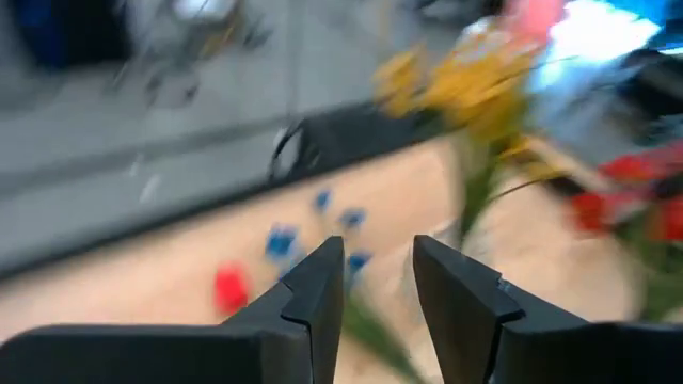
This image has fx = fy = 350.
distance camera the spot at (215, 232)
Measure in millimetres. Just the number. 423
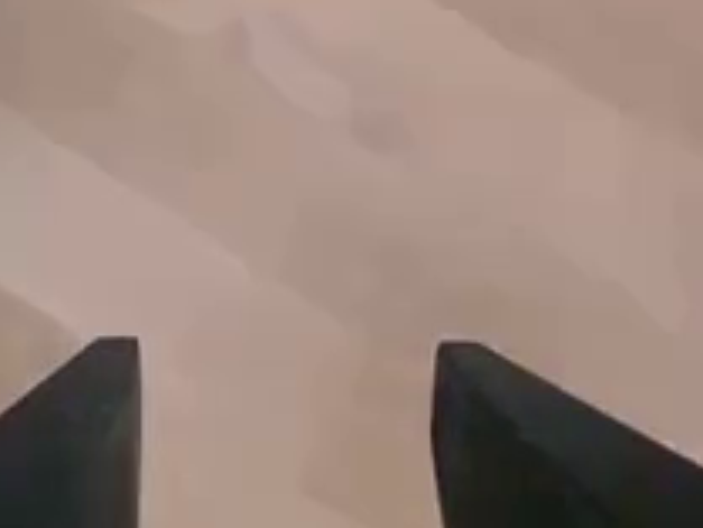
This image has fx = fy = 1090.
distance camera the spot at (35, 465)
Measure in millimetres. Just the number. 73
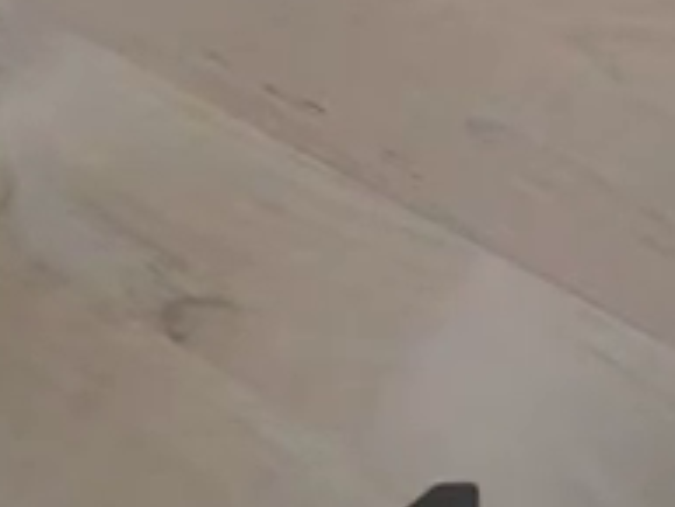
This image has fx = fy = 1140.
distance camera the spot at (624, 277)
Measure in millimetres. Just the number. 217
